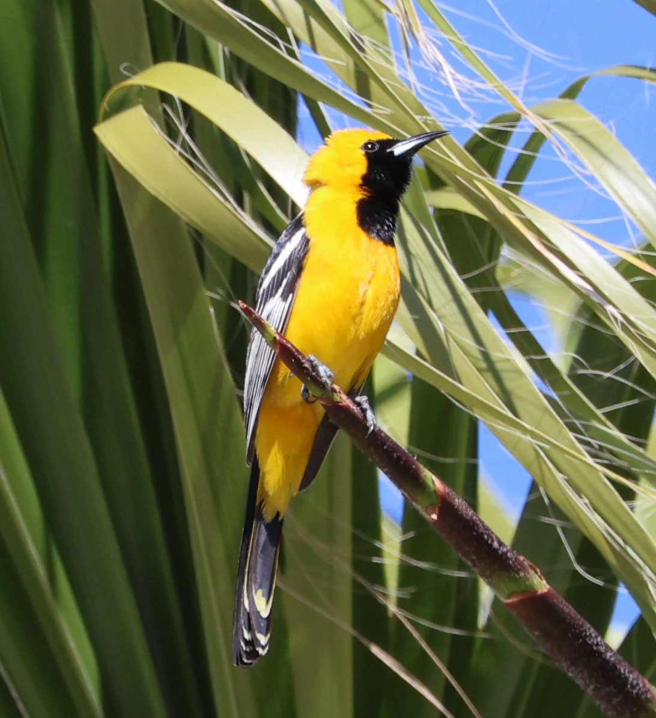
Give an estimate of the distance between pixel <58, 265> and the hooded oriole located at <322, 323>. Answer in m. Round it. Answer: My estimate is 0.08m.
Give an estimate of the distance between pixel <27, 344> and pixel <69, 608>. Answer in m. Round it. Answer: My estimate is 0.08m.
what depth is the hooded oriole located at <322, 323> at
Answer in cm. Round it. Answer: It's roughly 46cm from the lens.
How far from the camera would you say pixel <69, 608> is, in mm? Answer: Somewhere near 426mm.
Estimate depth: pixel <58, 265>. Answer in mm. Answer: It's roughly 451mm from the lens.
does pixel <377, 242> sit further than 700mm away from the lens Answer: Nope
